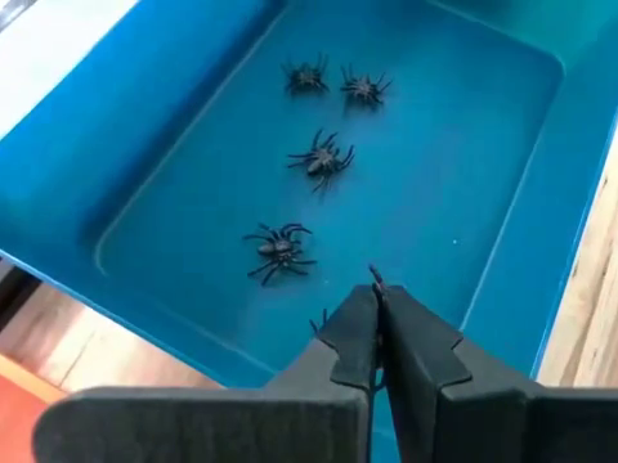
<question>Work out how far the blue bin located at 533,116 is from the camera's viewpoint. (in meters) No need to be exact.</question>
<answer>0.21 meters</answer>
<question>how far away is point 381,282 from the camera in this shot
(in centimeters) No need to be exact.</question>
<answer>18 centimeters</answer>
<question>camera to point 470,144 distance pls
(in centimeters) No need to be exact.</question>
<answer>21 centimeters</answer>
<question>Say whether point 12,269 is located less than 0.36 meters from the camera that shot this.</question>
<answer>yes</answer>
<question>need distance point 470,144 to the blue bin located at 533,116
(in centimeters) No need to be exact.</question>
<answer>4 centimeters</answer>
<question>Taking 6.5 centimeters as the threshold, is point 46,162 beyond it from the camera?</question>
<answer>yes</answer>
